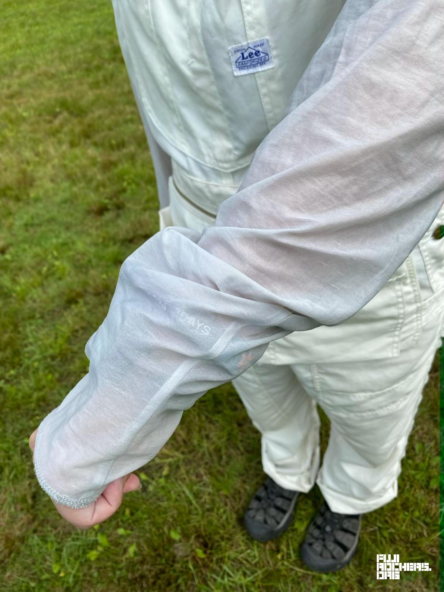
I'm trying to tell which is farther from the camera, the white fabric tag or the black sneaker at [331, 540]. black sneaker
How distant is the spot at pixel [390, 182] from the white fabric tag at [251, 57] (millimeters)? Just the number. 279
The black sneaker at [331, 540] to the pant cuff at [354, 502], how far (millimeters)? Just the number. 137
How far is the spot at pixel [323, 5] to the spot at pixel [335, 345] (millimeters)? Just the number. 521
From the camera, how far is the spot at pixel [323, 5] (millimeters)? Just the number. 925
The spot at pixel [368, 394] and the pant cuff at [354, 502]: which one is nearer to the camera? spot at pixel [368, 394]
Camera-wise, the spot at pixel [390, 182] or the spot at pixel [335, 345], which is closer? spot at pixel [390, 182]
